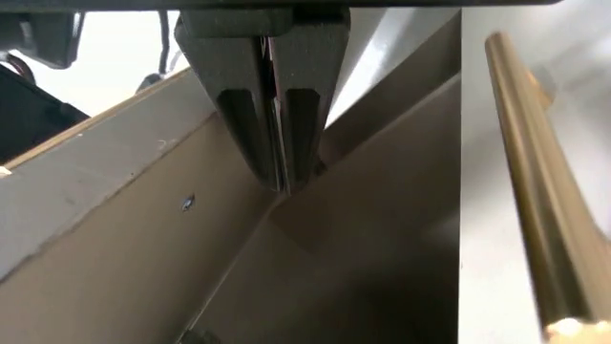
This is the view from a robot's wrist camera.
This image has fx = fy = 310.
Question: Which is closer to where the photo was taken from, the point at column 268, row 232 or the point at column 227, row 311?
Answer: The point at column 227, row 311.

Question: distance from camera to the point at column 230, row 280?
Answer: 16.3in.

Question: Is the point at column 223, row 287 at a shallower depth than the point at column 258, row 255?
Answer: Yes.

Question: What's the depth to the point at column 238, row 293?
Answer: 16.3in.

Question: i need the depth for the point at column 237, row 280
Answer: 16.6in.

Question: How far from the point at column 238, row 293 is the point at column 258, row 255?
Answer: 2.6in.

